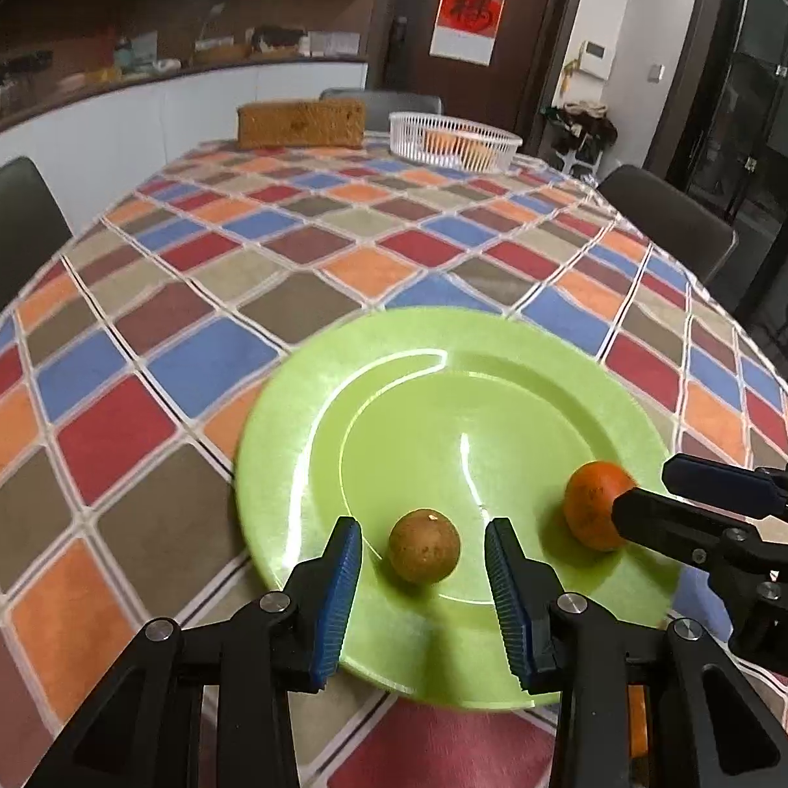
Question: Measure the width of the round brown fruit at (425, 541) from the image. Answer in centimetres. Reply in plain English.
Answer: The round brown fruit at (425, 541) has a width of 2.6 cm.

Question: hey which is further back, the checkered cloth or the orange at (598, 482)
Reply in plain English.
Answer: Between the checkered cloth and the orange at (598, 482), the object deeper in the scene is the checkered cloth.

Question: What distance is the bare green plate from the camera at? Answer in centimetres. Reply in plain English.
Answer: Relative to the camera, the bare green plate sits at a depth of 21.2 cm.

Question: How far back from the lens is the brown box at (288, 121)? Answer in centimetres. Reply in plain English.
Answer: The brown box at (288, 121) has a depth from the camera of 56.5 cm.

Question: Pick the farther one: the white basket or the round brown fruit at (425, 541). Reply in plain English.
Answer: When the white basket and the round brown fruit at (425, 541) are compared by camera distance, the farther is the white basket.

